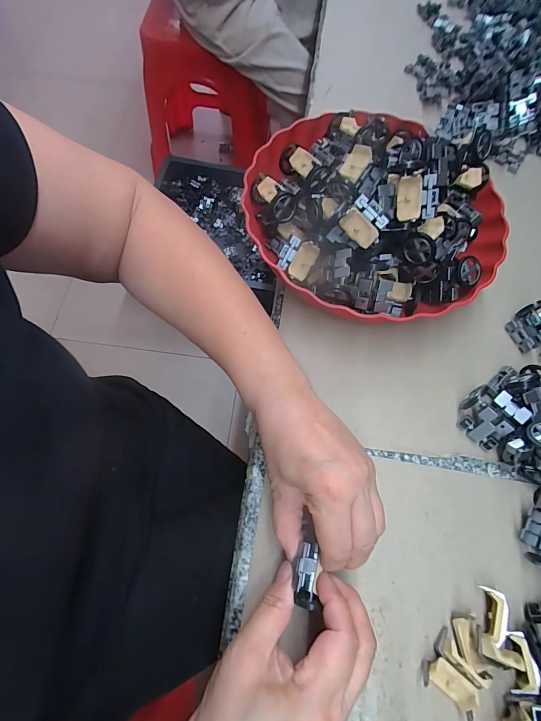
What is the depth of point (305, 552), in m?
0.23
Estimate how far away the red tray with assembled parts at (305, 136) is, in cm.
33.6
